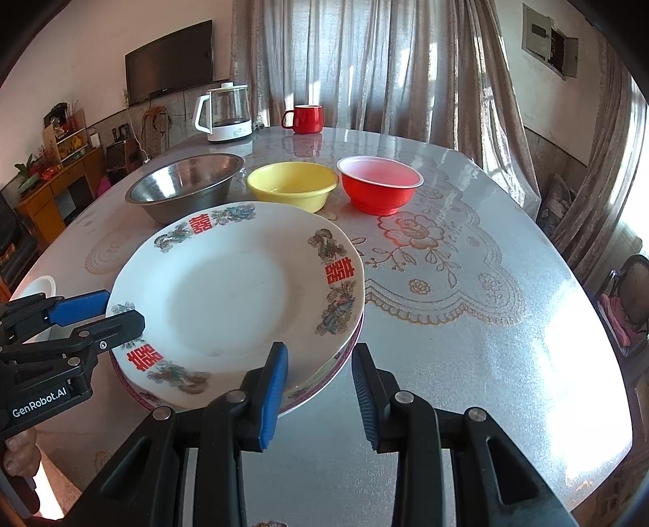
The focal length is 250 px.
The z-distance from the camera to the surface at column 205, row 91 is 142.9 centimetres.
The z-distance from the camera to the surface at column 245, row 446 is 6.3 centimetres.
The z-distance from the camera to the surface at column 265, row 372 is 9.2 centimetres.
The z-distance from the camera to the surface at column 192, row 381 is 12.3 centimetres.
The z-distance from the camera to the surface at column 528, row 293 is 22.4 centimetres.
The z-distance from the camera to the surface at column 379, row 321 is 19.5 centimetres.
